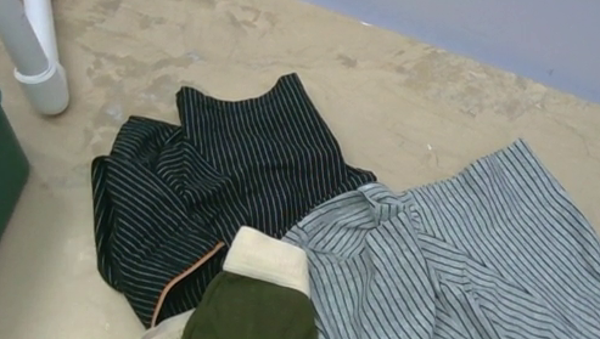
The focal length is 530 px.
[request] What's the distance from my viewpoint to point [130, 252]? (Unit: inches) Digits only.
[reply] 15.1
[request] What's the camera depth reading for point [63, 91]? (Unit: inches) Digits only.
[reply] 19.7
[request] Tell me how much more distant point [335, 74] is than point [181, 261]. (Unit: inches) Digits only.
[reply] 7.0
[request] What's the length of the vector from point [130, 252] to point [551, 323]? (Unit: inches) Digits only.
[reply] 12.6
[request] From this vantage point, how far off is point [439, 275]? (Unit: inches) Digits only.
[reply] 16.2
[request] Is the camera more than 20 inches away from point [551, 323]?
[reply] Nope.
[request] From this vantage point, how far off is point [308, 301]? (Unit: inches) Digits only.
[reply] 15.0
